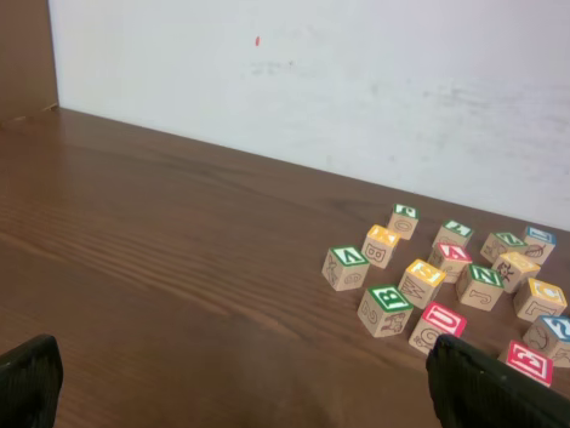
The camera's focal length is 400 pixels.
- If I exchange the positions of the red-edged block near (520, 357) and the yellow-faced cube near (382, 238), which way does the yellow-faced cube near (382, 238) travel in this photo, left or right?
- right
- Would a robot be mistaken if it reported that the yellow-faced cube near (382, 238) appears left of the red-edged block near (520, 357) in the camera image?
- no
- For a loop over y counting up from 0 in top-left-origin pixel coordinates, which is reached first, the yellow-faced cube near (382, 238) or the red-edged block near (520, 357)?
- the yellow-faced cube
